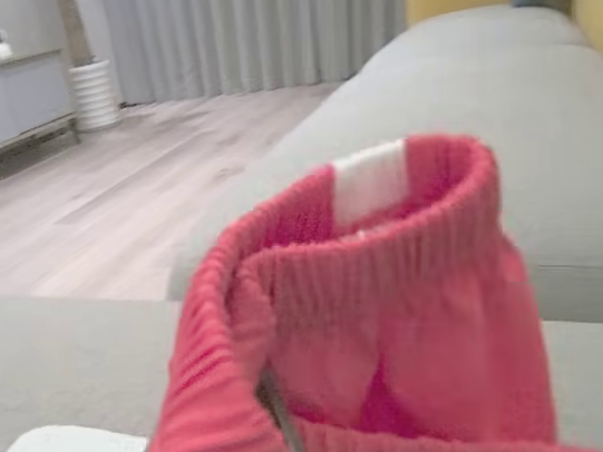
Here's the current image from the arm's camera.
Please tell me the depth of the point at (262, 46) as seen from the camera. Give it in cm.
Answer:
382.4
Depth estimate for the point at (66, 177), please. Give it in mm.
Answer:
2435
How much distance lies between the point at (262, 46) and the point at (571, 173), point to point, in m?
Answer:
3.456
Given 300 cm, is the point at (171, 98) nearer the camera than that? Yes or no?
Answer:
No.
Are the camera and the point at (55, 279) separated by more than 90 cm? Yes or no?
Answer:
Yes.
